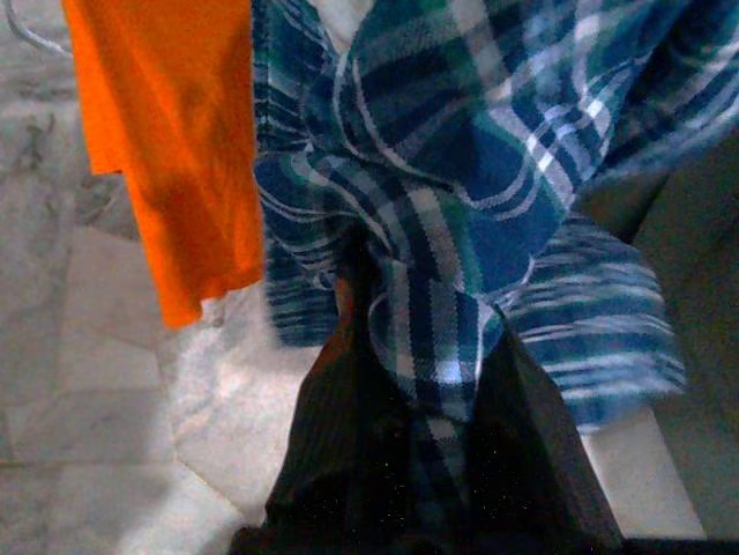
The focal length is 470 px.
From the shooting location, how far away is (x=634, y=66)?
0.223 feet

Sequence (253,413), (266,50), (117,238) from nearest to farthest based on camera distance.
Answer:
(266,50), (253,413), (117,238)

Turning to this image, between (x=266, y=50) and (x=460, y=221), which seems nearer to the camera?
(x=460, y=221)

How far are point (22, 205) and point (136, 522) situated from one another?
2.397 feet

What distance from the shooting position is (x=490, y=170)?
0.06 metres

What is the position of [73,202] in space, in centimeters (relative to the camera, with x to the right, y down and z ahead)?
(-64.8, -15.2, 102.4)

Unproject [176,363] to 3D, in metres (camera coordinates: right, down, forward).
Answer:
(-0.337, 0.160, 0.819)

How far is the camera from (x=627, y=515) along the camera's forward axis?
73.0cm

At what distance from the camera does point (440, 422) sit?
62 millimetres

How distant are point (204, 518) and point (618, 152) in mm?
764

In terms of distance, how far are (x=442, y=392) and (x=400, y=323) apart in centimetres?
1.0

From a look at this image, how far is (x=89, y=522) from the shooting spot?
67.2 cm

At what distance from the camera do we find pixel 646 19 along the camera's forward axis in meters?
0.06

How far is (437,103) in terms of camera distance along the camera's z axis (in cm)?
6.3

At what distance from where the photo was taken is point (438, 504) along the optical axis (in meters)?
0.06

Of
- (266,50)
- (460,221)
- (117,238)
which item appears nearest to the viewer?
(460,221)

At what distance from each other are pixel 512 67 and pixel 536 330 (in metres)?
0.06

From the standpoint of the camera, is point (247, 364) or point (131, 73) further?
point (247, 364)

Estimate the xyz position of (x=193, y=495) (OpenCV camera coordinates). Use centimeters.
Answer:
(-26.2, 33.3, 69.9)

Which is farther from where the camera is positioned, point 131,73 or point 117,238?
point 117,238

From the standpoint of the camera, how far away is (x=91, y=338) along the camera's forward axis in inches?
33.09

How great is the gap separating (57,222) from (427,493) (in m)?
1.15

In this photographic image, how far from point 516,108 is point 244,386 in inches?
31.59
